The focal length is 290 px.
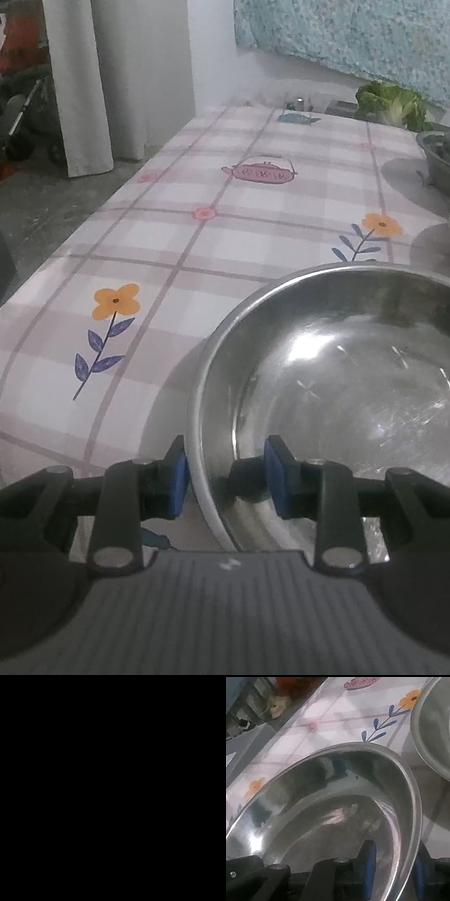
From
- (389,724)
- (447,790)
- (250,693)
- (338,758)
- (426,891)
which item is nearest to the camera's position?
(426,891)

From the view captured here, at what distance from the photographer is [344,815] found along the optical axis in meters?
0.213

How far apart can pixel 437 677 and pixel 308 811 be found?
0.532 feet

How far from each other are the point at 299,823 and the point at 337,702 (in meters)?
0.230

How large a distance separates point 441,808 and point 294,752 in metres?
0.234

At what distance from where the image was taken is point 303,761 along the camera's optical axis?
0.235 m

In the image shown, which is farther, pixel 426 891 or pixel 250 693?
pixel 250 693

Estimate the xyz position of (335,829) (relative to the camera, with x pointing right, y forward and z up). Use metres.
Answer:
(-0.002, 0.212, -0.030)

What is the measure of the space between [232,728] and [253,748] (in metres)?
1.790

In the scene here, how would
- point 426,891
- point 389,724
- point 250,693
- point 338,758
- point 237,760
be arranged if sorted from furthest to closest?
1. point 250,693
2. point 237,760
3. point 389,724
4. point 338,758
5. point 426,891

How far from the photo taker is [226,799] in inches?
15.56

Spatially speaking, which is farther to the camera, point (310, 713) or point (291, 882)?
point (310, 713)

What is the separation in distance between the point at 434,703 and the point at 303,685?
7.083 ft

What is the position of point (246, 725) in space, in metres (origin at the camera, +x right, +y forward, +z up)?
(-0.779, 2.284, 0.520)

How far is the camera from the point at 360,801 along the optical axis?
20.9 centimetres

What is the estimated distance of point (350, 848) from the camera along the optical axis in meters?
0.192

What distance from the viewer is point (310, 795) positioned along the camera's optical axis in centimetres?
24.0

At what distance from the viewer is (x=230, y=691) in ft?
7.400

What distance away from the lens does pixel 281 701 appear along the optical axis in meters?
2.246

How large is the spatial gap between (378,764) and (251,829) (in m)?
0.133

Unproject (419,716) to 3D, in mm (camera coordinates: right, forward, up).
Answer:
(61, 208, 56)

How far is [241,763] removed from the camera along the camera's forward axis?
0.755 m

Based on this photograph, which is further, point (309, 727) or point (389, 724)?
point (309, 727)
